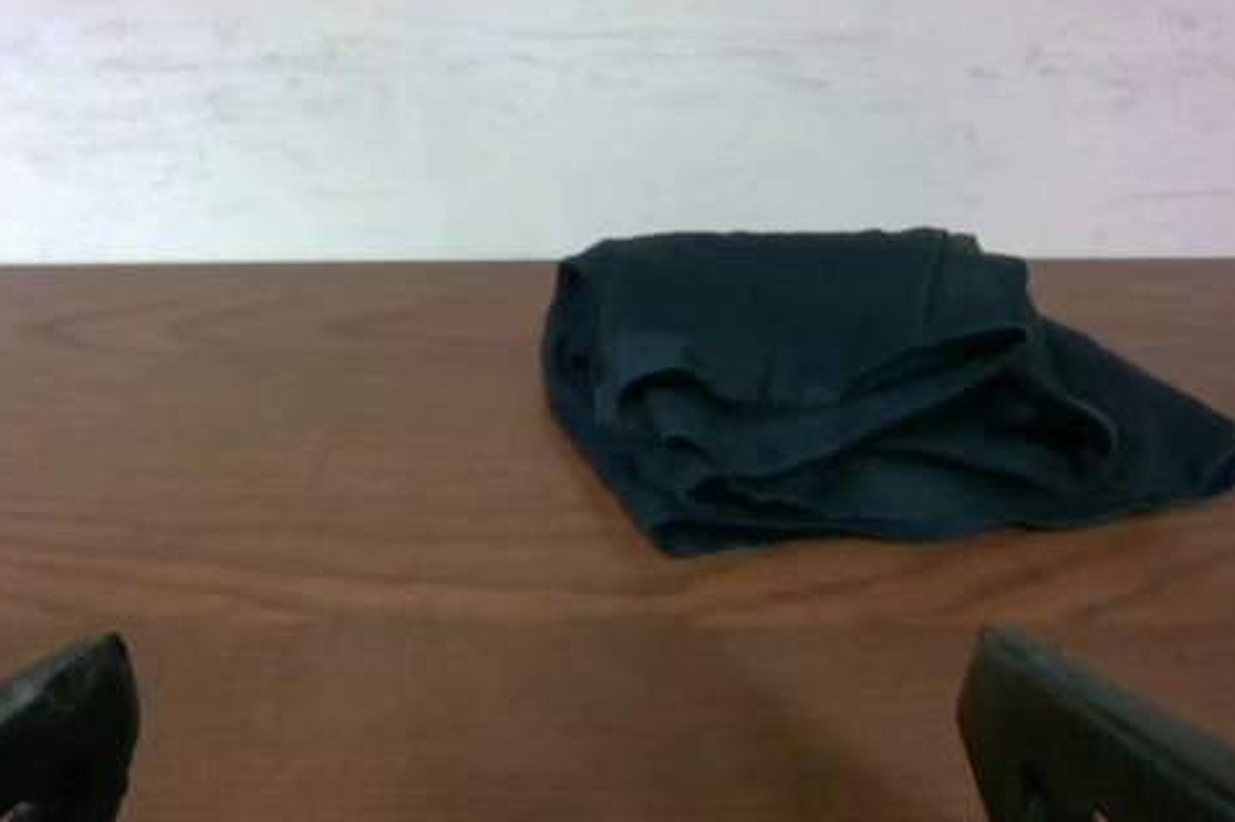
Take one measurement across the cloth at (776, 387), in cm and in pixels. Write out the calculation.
True size ≈ 28.6 cm
Endpoints: (550, 402), (1131, 366)
Size in the image = √((1131 - 550)² + (402 - 366)²) = 582 px
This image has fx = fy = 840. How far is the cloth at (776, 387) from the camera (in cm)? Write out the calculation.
Depth = focal length · true size / size in the image = 840 · 28.6 / 582 = 41.3 cm
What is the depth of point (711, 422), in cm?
37.6
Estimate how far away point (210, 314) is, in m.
0.55
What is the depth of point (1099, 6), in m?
0.52
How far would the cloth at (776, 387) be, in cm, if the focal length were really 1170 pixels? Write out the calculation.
Depth = focal length · true size / size in the image = 1170 · 28.6 / 582 = 57.5 cm
